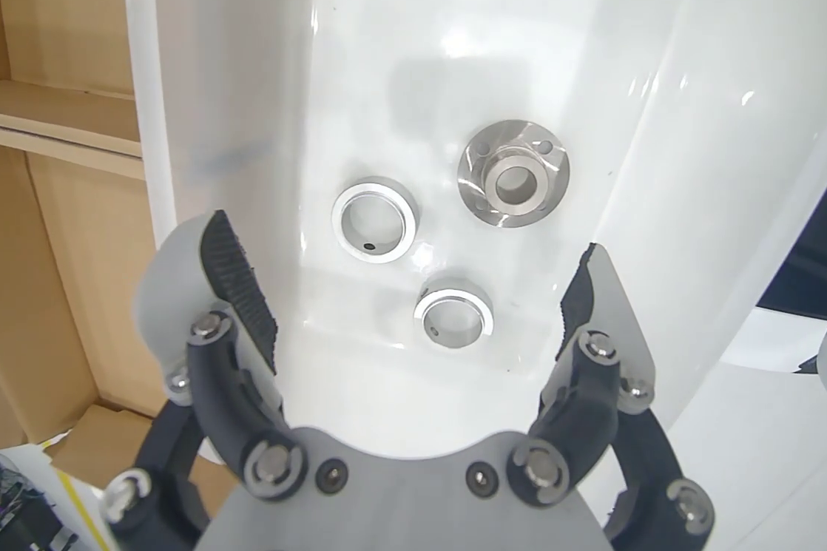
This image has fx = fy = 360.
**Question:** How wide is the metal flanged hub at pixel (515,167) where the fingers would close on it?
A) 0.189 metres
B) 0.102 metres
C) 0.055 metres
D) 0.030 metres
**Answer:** C

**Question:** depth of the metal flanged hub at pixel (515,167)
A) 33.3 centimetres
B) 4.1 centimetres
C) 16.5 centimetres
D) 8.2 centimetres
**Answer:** C

